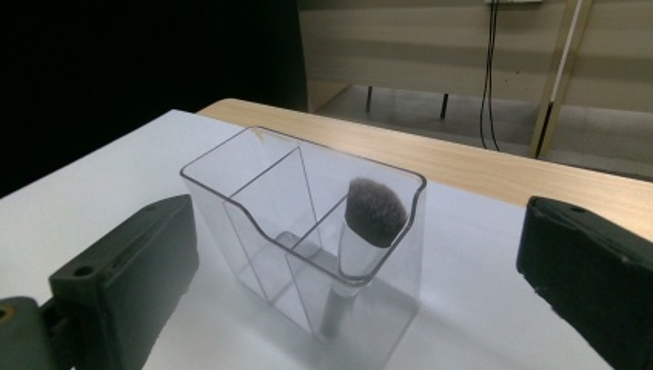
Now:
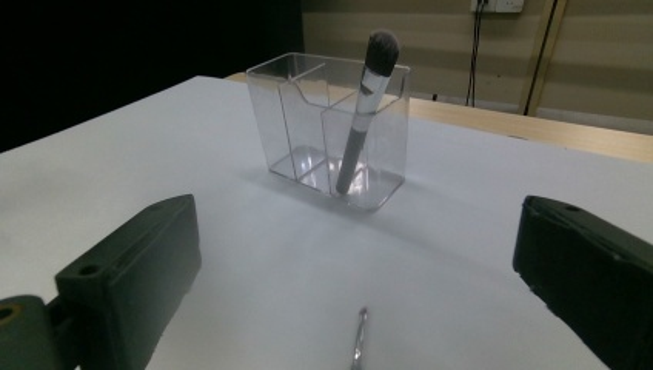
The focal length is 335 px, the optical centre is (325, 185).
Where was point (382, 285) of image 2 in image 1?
out of view
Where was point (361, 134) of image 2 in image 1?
[346, 299]
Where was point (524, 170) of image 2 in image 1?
hidden
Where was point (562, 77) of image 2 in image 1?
[591, 72]
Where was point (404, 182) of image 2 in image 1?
[418, 312]
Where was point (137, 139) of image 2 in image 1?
[86, 213]
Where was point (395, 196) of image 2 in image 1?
[405, 340]
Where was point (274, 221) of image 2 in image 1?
out of view
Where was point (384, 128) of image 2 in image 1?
[385, 283]
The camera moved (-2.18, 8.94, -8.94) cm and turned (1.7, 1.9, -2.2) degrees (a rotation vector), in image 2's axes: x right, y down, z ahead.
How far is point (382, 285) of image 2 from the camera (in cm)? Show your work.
In image 1: out of view, so can't triangulate
Estimated depth: about 21.3 cm
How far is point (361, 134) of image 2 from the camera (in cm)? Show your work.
In image 1: (346, 299)
Lens distortion: small
Corrected for the turn = (346, 299) rotated by (-1.7, -1.9, 2.2) degrees = (330, 311)
Shift in y = 311 - 134 = 177 px
Pixels from centre = 311 - 185 = 126 px
Depth = (focal length * move down - pixels from centre * move ahead) / shift = (335 * 8.94 - 126 * (-8.94)) / 177 = (2994.9 - (-1126.44)) / 177 = 4121.34 / 177 = 23.3 cm
